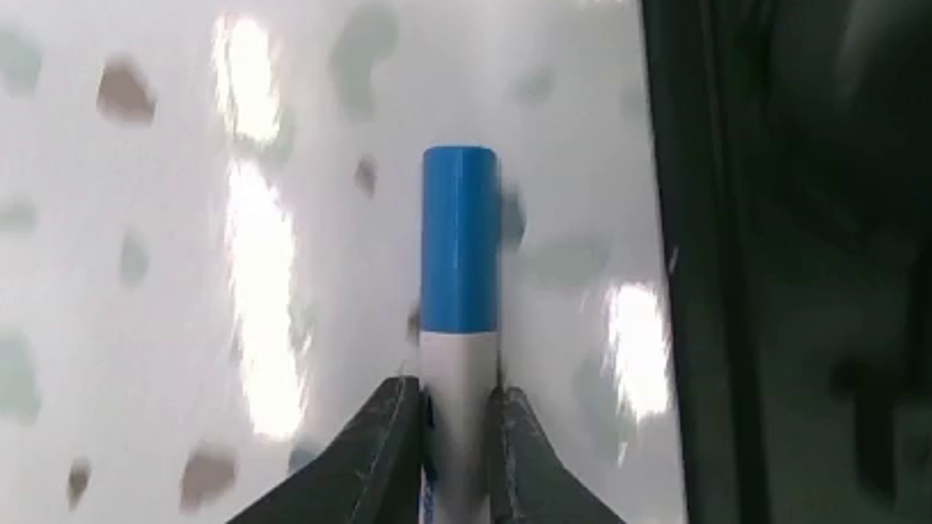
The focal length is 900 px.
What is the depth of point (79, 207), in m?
0.151
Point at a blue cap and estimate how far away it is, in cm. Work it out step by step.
Position in the image: (456, 271)
Endpoints: (460, 147), (460, 332)
Size in the image = 332 − 147 = 185 px
Physical size ≈ 2.9 cm
Depth = focal length × physical size ÷ size in the image = 900 × 2.9 ÷ 185 = 14.1 cm
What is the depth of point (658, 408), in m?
0.154
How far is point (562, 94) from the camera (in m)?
0.153
